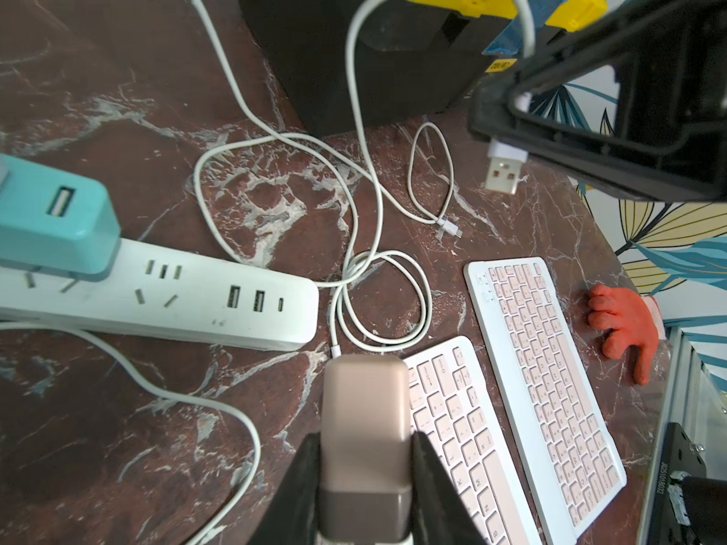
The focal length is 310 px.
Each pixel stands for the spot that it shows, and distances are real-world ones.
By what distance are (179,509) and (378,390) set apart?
142mm

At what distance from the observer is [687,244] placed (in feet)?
1.669

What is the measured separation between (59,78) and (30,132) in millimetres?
42

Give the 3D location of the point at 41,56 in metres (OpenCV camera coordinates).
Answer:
(-0.199, -0.125, 0.188)

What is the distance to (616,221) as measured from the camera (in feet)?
1.835

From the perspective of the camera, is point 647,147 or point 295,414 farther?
point 295,414

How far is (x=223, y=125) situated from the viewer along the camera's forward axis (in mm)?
234

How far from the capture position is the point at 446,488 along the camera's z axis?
7.0 cm

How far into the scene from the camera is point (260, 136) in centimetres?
24.7

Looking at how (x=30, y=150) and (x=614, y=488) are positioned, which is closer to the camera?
(x=30, y=150)

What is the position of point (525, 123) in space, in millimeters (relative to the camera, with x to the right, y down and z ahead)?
(61, -52, 115)

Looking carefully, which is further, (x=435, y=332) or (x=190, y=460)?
(x=435, y=332)

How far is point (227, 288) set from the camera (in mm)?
174

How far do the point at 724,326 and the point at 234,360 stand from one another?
0.771 m

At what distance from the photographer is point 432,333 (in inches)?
10.71

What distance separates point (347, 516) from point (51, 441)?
0.151 m

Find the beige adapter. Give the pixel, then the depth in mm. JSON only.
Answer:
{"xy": [365, 400], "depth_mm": 87}

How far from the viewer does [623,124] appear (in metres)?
0.119
